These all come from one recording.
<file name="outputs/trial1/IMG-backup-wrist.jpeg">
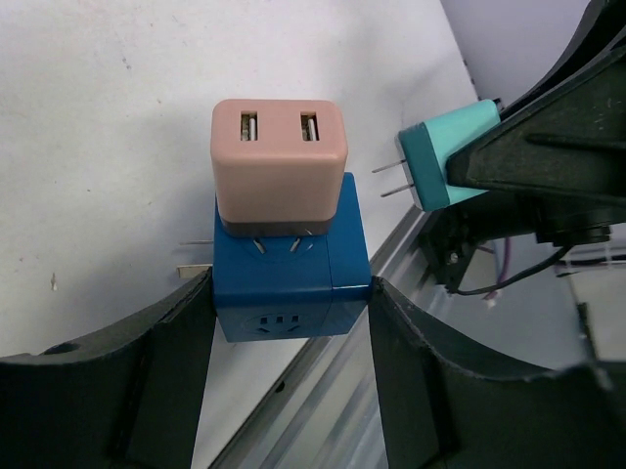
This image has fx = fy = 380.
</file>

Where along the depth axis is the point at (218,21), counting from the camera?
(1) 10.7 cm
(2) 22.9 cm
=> 2
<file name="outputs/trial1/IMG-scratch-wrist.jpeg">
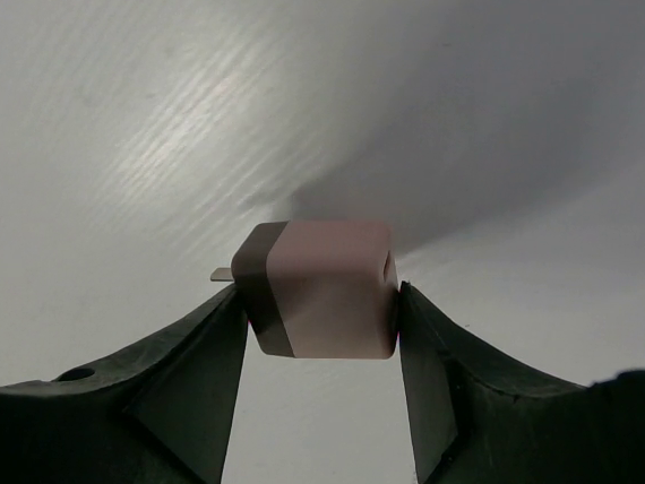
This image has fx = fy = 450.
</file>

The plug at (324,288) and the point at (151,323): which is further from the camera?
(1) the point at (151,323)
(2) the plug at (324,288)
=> 1
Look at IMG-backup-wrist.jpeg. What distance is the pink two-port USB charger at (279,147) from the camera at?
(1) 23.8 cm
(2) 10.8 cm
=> 2
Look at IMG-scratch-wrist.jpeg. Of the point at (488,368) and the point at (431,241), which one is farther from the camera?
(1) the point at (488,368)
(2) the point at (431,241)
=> 2
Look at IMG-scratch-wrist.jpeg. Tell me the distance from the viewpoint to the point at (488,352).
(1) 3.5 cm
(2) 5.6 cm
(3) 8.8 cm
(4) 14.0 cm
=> 3
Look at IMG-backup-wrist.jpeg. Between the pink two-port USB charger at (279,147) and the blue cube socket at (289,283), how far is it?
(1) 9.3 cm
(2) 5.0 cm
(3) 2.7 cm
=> 2
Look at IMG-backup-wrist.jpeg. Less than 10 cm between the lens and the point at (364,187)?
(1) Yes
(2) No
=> 2
